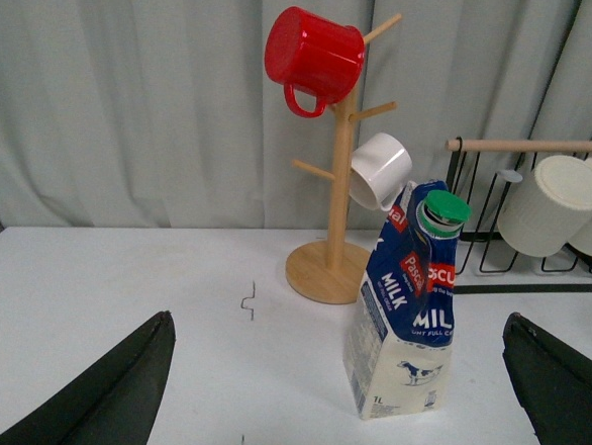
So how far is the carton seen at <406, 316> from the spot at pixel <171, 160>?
15.1 inches
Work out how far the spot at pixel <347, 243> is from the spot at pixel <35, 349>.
15.8 inches
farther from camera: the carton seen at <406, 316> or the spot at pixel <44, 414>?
the carton seen at <406, 316>
